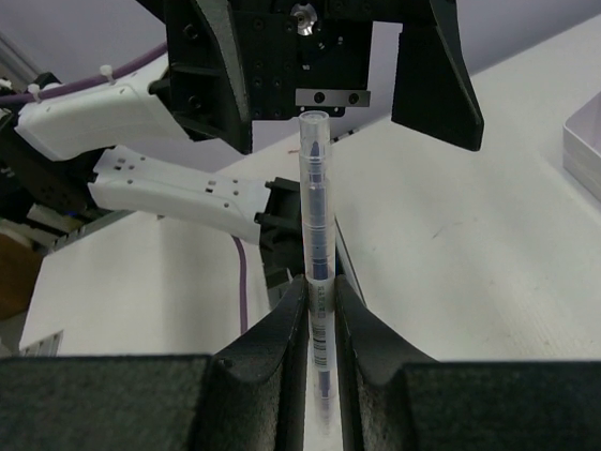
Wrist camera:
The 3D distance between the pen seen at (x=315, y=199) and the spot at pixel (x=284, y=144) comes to 66.0cm.
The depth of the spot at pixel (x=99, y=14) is 56.7cm.
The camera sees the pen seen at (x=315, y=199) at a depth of 12.3cm.
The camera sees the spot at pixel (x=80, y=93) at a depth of 38.2cm.
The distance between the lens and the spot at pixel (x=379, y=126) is 70.6cm.
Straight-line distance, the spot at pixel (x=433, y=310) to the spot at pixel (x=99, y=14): 57.1cm.
